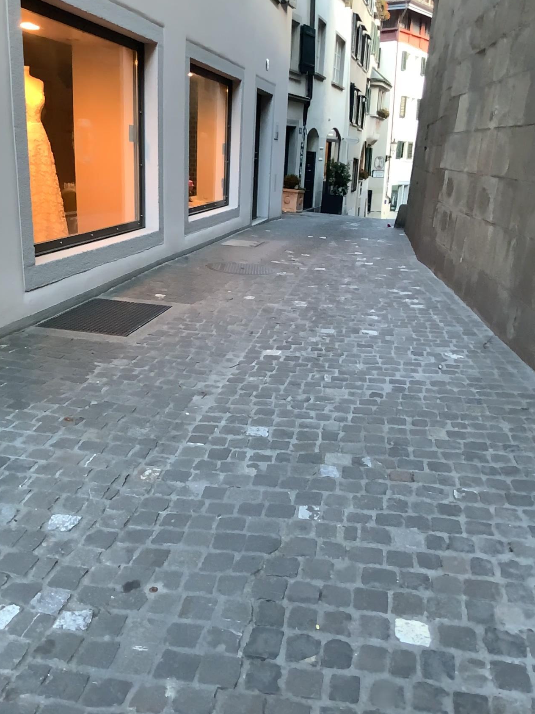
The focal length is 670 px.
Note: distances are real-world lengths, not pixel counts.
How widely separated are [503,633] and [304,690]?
567mm

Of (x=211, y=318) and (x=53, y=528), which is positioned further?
(x=211, y=318)

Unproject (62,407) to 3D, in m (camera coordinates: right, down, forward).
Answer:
(-0.96, 0.24, 3.18)

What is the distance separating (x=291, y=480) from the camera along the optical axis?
2.59 m

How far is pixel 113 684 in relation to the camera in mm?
1612

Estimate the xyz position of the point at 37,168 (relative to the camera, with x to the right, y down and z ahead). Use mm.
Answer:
(-1477, -1205, 4321)

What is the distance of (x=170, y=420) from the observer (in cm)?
311

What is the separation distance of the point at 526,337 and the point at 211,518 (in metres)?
2.58

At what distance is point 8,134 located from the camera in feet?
12.6

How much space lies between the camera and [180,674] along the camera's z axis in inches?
64.5

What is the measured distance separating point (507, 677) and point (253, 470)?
1.25 meters

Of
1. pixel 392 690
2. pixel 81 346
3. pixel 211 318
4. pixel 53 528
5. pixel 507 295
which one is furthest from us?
pixel 211 318

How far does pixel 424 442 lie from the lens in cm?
290

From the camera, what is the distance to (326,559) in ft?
6.83

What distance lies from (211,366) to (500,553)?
212 centimetres

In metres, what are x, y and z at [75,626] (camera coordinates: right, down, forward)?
(-0.51, 0.72, 1.79)

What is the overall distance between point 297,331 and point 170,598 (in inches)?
114

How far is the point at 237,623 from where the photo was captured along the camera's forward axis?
5.94ft

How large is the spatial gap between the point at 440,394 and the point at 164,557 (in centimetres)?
185

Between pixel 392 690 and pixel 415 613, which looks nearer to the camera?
pixel 392 690

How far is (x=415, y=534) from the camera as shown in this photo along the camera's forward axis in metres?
2.22

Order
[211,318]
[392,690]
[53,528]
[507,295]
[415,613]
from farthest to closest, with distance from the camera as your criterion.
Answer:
[211,318] → [507,295] → [53,528] → [415,613] → [392,690]

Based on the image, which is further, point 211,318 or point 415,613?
point 211,318
